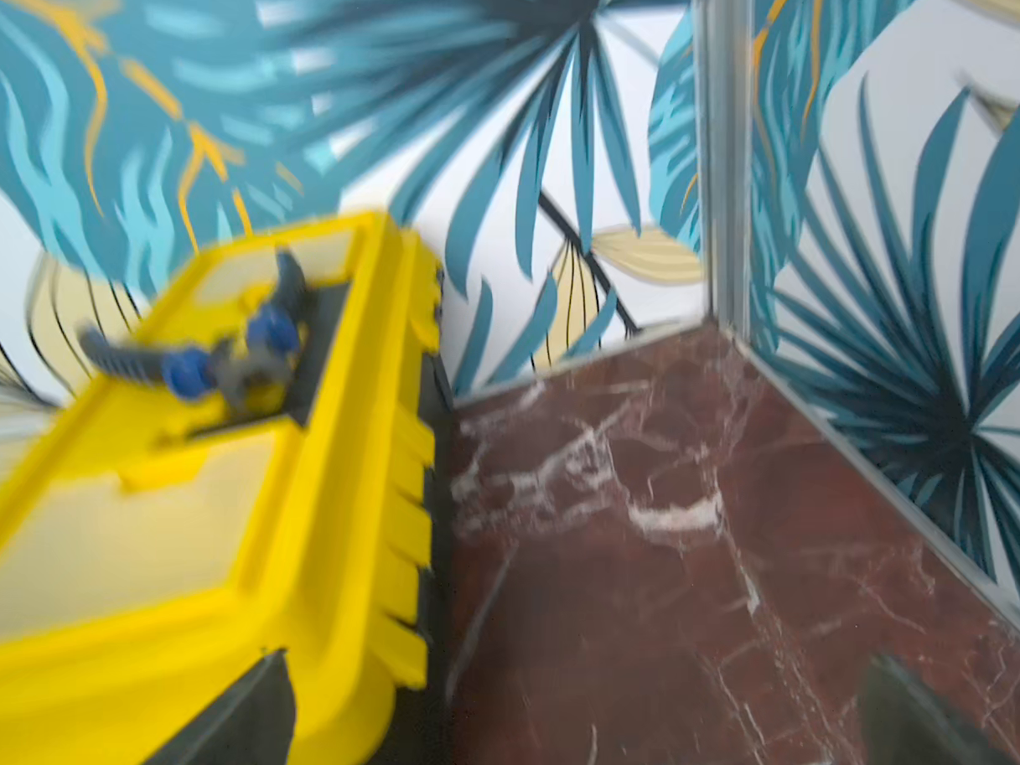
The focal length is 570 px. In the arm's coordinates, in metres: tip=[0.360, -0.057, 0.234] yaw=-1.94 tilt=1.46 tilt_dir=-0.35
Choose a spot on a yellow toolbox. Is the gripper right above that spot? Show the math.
Yellow toolbox: at (186, 539)
Where the gripper would land: below the image
Offset right in the image ~ -0.142 m
Offset up in the image ~ 0.078 m
Image right, in the arm's axes = (cos(yaw), sin(yaw)) = (cos(-1.94), sin(-1.94)) = (-0.361, -0.933)
Image up, in the arm's axes = (-sin(yaw), cos(yaw)) = (0.933, -0.361)
Move = offset right * image right + offset up * image up = -0.142 * (-0.361, -0.933) + 0.078 * (0.933, -0.361) = (0.124, 0.104) m
Target = tip + move = (0.360, -0.057) + (0.124, 0.104) = (0.484, 0.047) m
Distance to move = sqrt(0.124**2 + 0.104**2) = 0.162 m
Lined up (within 0.02 m)? 0.162 >= 0.02, so no
